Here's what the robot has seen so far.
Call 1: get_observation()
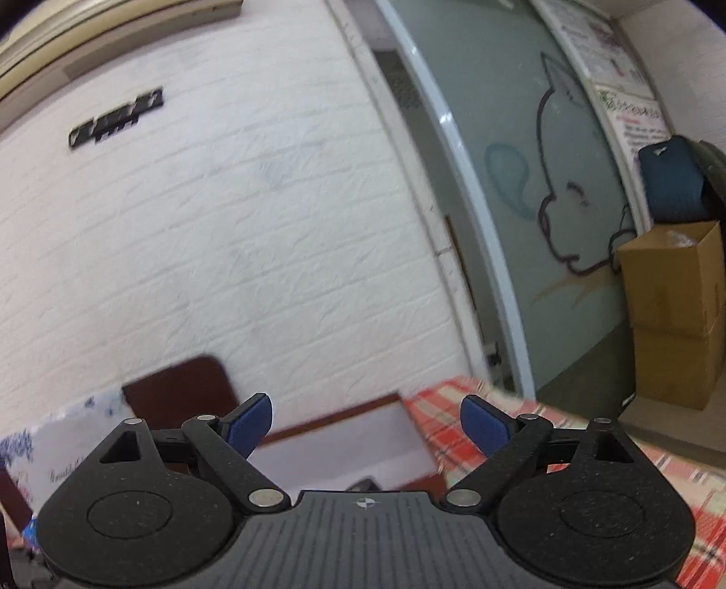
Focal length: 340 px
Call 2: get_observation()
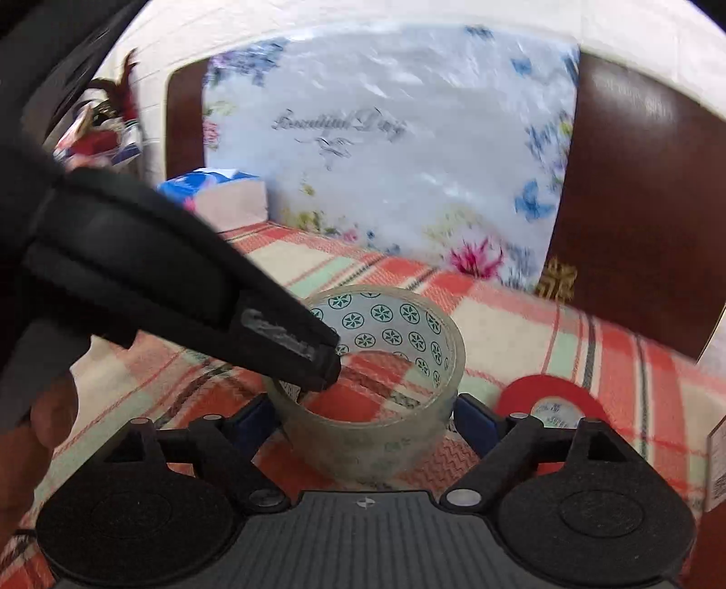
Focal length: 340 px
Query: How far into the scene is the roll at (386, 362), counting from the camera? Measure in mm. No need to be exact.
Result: around 196 millimeters
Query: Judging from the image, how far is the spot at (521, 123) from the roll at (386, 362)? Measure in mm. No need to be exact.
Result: around 232 millimeters
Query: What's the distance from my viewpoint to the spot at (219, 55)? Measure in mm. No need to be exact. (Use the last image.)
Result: around 346 millimeters
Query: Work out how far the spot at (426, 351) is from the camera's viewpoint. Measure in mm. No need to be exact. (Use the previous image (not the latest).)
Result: around 723 millimeters
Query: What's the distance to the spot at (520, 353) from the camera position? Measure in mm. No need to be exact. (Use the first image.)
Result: around 761 millimeters
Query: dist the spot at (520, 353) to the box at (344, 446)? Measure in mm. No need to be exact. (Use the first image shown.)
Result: around 515 millimeters
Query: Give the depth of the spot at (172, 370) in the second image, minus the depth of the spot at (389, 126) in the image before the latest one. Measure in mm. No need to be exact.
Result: -491 millimeters
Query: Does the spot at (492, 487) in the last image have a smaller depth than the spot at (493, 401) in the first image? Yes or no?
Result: yes
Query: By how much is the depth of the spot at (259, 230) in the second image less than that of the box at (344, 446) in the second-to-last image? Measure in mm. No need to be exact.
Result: 89 millimeters
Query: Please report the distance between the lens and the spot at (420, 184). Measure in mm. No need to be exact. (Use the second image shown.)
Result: around 308 millimeters
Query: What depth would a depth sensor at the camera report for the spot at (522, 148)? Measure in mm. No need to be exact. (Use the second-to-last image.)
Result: around 776 millimeters
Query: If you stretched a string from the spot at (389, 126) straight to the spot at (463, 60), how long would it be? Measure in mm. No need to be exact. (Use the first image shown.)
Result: around 373 millimeters
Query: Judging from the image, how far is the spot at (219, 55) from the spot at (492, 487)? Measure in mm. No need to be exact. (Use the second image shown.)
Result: around 566 millimeters
